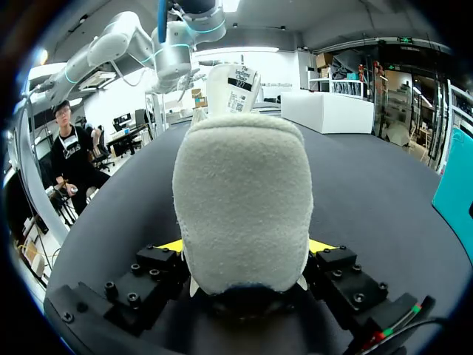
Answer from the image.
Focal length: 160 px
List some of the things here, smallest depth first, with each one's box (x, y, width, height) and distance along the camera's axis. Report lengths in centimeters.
- white box: [281, 90, 93, 44]; 43.6 cm
- black desk: [106, 124, 40, 32]; 137.4 cm
- computer monitor: [135, 109, 13, 17]; 176.6 cm
- cardboard box: [321, 67, 9, 11]; 326.7 cm
- cardboard box: [191, 89, 12, 10]; 371.9 cm
- cardboard box: [195, 97, 13, 11]; 385.3 cm

